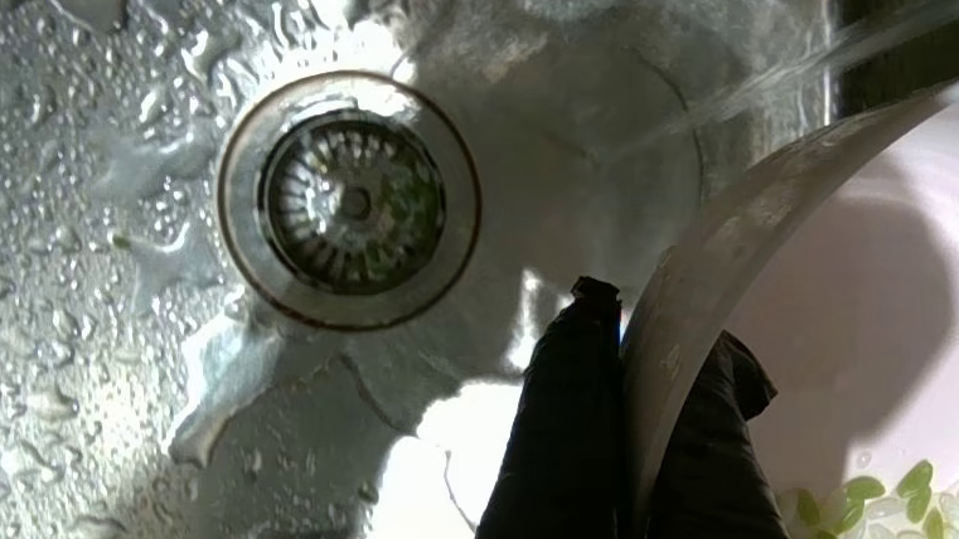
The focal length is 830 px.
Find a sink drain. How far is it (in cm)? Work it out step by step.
Position in the image: (345, 170)
Opposite edges: (219, 201), (478, 201)
Span in pixels = 478 - 219 = 259 px
True span: about 11.5 cm
Distance = focal length * true span / span in pixels = 830 * 11.5 / 259 = 36.9 cm
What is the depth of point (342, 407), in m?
0.392
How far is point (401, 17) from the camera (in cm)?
35.9
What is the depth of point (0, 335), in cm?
36.1
